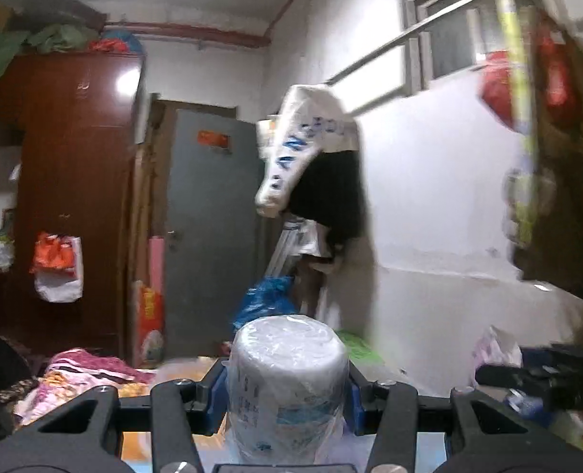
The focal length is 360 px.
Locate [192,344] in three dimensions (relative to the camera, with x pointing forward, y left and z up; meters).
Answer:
(2.573, 0.758, -0.814)

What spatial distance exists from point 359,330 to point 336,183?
61.9 centimetres

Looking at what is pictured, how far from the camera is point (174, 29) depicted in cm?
261.2

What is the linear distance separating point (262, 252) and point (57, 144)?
1.785 m

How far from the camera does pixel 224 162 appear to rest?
2.721 meters

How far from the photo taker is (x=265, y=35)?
282.1 cm

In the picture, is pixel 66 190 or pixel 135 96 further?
pixel 135 96

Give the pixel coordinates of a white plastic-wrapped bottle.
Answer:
[288, 386]

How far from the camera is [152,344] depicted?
2334 mm

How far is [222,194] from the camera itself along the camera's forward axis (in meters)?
2.715

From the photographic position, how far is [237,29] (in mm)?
2812

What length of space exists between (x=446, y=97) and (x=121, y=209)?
6.466 ft

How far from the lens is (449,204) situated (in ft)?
3.514

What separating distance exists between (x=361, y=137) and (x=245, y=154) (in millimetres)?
1419

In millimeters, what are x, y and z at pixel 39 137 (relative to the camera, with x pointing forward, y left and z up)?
(1901, 1670, 732)

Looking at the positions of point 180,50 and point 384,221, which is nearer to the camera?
point 384,221

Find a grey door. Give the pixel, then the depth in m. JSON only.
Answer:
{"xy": [211, 233], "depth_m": 2.679}

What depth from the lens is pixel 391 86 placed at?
1376 mm

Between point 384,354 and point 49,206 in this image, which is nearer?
point 384,354
